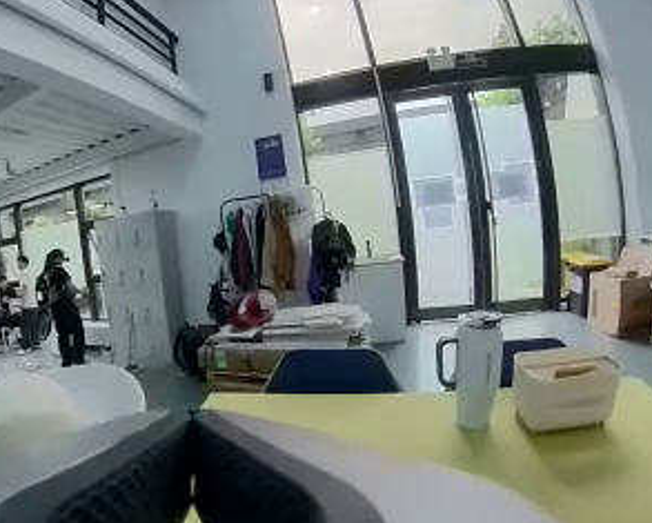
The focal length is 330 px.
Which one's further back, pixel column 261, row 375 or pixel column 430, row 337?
pixel column 430, row 337

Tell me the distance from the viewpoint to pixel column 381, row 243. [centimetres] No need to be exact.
370cm

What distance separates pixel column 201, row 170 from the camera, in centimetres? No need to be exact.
350cm

